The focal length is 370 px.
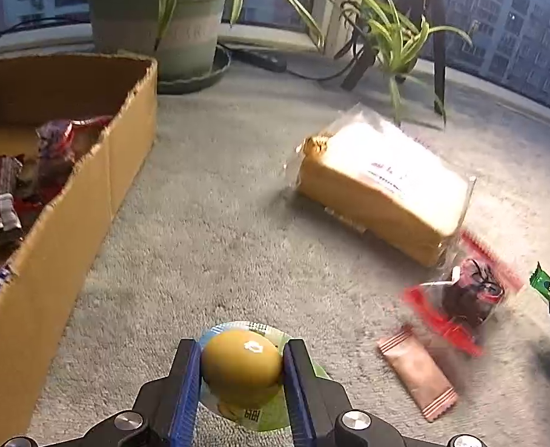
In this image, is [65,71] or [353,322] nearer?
[353,322]

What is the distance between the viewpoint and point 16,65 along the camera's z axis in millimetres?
227

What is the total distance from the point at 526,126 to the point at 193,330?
0.63 metres

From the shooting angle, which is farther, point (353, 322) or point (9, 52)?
point (9, 52)

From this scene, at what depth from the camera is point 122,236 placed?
0.647 ft

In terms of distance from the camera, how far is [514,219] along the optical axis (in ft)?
0.96

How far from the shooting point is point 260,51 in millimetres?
460

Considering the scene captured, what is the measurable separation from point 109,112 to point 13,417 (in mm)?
225

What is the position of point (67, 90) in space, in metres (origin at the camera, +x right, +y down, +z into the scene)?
(-0.157, -0.107, 0.244)

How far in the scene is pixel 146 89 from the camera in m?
0.21

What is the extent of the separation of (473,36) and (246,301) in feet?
2.03

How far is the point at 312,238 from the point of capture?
223mm

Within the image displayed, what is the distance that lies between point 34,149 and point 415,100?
431 millimetres

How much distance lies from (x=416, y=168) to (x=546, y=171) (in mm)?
315

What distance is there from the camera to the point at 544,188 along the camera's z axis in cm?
36.1

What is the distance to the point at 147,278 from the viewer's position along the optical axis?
180 mm

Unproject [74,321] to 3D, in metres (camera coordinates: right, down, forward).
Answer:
(-0.094, 0.045, 0.153)

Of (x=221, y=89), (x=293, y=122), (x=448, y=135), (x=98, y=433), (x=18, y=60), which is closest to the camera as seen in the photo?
(x=98, y=433)

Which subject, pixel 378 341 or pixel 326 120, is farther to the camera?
pixel 326 120

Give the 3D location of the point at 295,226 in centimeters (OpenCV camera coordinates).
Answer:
(1.2, 0.2, 22.8)

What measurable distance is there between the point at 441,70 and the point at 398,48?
10.2 centimetres

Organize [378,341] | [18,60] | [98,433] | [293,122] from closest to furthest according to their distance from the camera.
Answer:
[98,433] < [378,341] < [18,60] < [293,122]

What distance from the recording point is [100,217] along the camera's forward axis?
176 mm
